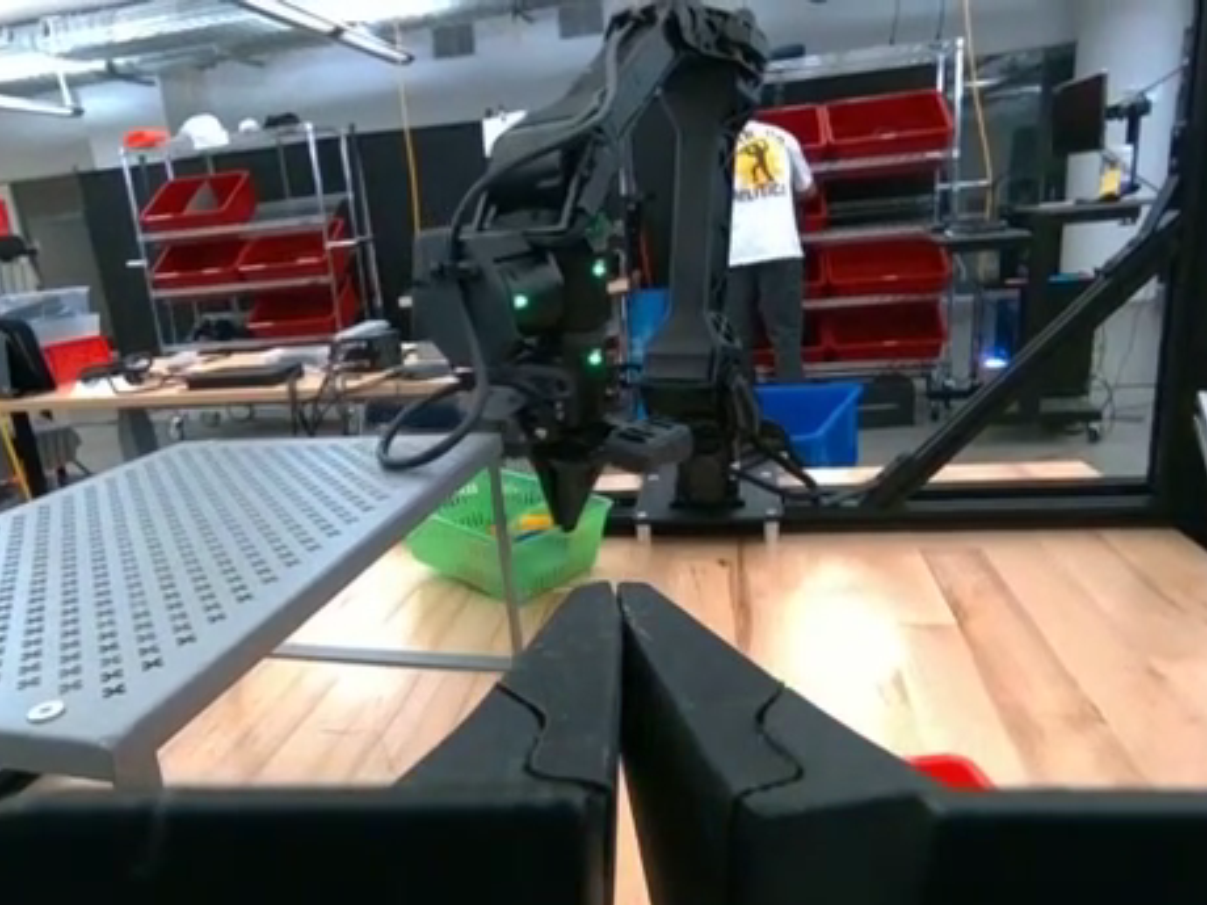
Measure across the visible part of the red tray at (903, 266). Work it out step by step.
Physical size ≈ 47.9 cm
Opposite edges: (828, 269), (951, 264)
Apparent size = √((951 - 828)² + (269 - 264)²) = 123 px
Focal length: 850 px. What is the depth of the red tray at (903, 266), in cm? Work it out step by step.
Depth = focal length × physical size / apparent size = 850 × 47.9 / 123 = 331.0 cm
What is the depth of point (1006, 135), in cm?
382.7
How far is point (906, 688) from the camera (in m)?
0.483
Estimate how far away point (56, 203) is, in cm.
461.7
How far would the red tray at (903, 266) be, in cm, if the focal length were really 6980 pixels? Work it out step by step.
Depth = focal length × physical size / apparent size = 6980 × 47.9 / 123 = 2718.2 cm
